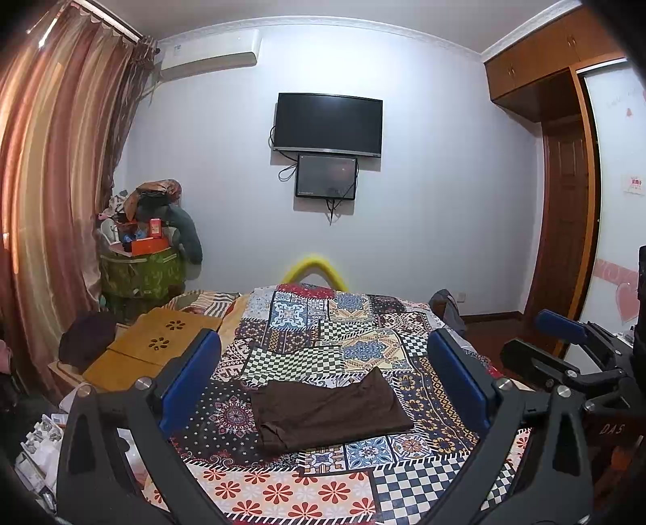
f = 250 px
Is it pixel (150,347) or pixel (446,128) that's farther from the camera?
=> Pixel (446,128).
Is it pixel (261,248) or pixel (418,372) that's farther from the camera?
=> Pixel (261,248).
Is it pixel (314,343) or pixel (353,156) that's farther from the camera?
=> Pixel (353,156).
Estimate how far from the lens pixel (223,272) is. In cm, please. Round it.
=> 175 cm.
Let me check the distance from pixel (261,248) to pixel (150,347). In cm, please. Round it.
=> 118 cm.
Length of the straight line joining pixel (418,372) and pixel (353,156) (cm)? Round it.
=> 142 cm.
